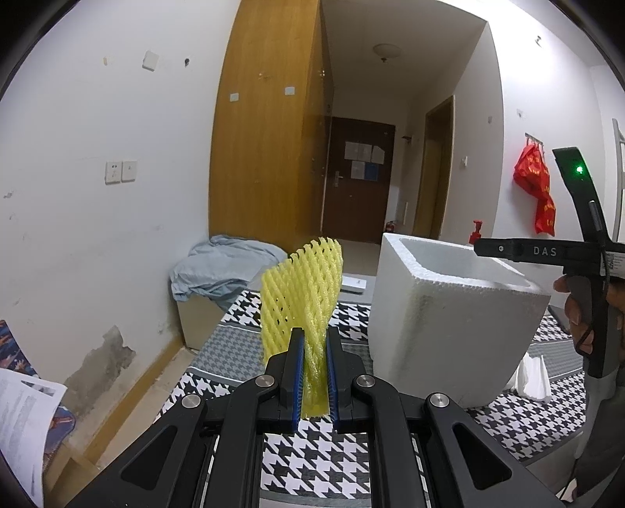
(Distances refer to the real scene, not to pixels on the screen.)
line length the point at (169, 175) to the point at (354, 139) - 3.236 meters
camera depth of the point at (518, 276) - 0.206 meters
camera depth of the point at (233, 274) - 1.116 meters
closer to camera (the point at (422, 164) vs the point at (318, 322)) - the point at (318, 322)
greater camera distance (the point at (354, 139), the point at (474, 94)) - the point at (354, 139)
